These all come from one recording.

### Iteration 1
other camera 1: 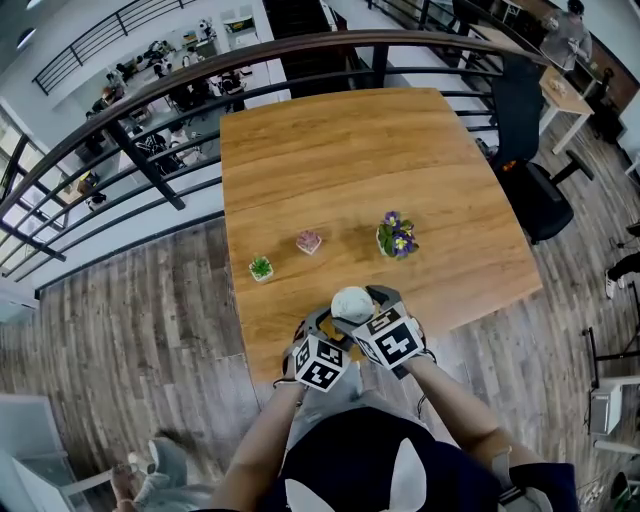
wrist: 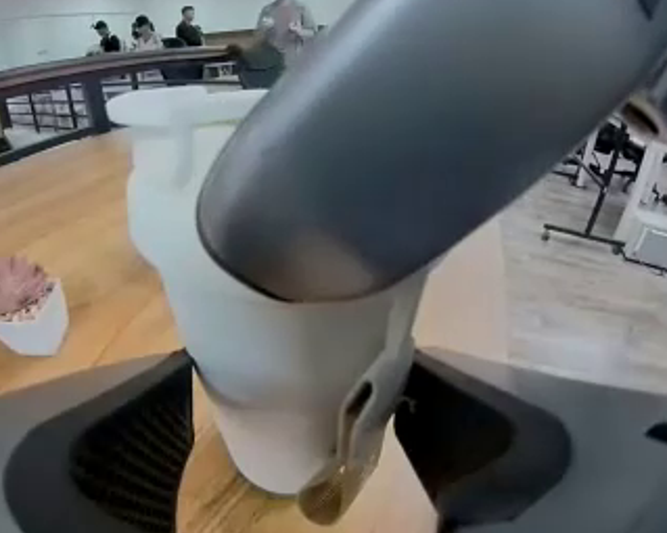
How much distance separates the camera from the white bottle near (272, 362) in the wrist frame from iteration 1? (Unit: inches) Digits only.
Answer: 2.8
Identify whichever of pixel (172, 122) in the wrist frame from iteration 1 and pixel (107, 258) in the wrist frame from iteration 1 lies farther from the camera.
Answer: pixel (107, 258) in the wrist frame from iteration 1

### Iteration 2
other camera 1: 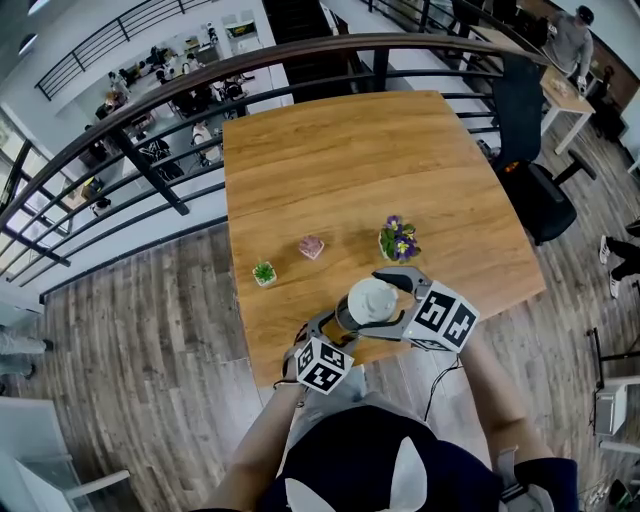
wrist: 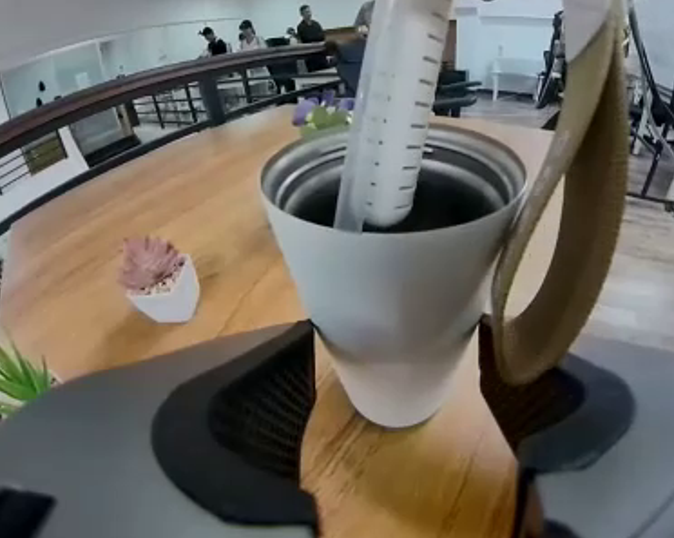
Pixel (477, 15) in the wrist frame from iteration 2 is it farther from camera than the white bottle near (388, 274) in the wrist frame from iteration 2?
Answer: Yes.
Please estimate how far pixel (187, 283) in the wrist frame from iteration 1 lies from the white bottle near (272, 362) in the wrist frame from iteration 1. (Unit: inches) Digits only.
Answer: 1.0
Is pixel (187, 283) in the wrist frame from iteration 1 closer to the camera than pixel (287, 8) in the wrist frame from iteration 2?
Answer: Yes.
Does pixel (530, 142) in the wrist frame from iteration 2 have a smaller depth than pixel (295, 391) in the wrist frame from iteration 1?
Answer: No.
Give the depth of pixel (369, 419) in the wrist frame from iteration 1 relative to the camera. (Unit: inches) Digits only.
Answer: 3.2
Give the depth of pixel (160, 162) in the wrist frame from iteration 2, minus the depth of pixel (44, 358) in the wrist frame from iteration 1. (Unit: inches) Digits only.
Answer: 17.2
